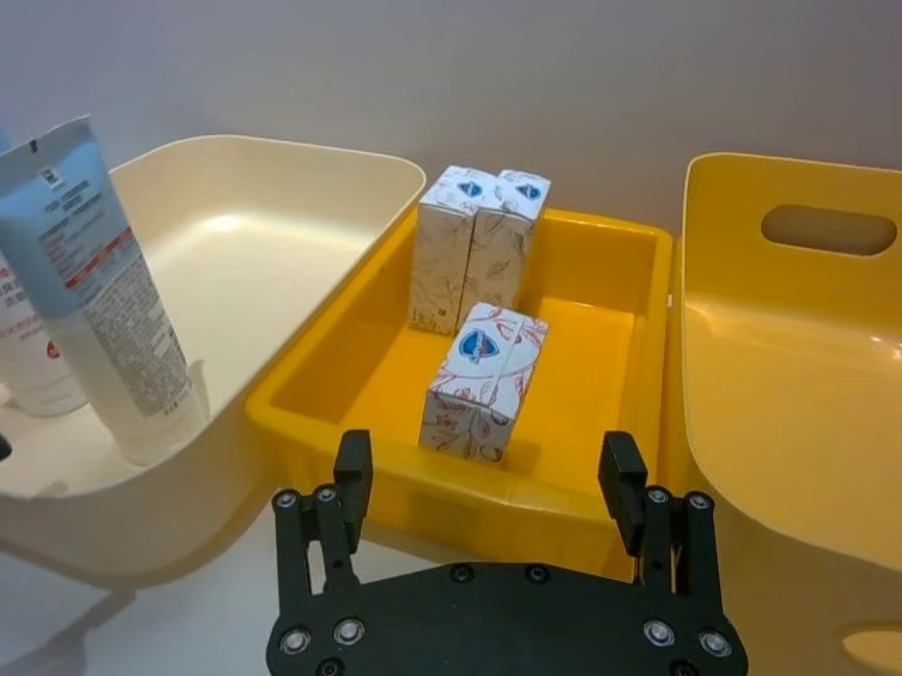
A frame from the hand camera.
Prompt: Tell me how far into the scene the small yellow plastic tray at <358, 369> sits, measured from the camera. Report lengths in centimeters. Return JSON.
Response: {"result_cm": 34.1}

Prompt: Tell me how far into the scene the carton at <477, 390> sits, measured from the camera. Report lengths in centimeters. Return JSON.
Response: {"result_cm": 21.0}

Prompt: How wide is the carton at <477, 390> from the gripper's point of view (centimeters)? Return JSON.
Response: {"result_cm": 3.4}

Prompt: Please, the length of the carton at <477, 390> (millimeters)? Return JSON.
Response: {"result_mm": 67}

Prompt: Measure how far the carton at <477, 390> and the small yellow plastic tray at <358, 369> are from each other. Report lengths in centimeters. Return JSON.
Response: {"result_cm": 14.7}

